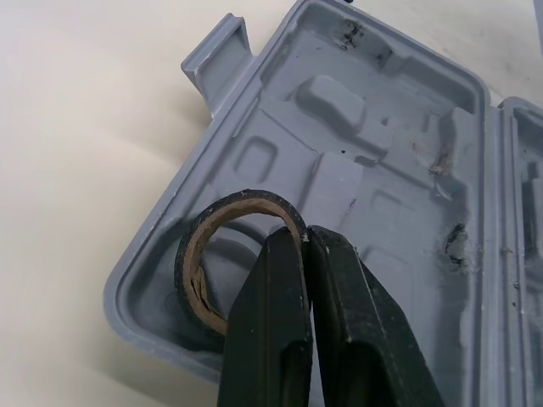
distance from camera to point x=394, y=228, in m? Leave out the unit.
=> 0.140
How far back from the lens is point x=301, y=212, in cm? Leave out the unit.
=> 12.2
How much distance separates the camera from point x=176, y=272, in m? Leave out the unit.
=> 0.094
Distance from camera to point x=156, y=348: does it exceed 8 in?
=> No.
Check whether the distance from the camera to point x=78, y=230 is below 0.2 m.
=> Yes.
